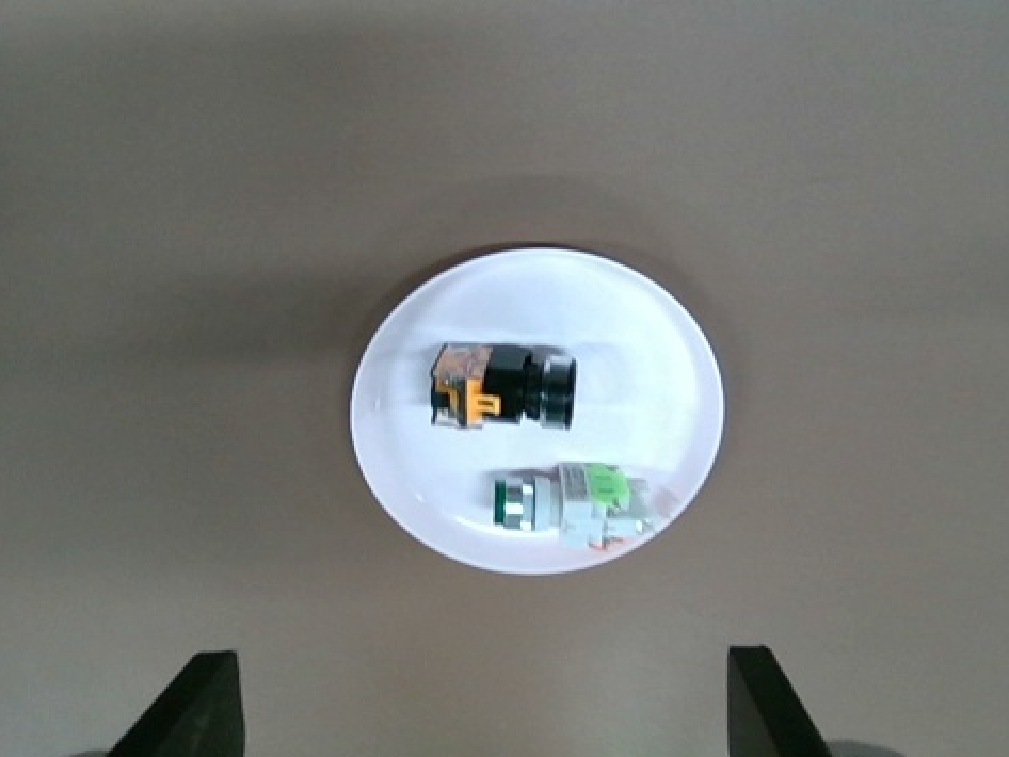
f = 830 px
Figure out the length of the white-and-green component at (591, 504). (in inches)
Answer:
Around 3.2 inches.
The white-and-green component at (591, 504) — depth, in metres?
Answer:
Around 0.412 metres.
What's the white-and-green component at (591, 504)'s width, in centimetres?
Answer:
Around 4.1 centimetres.
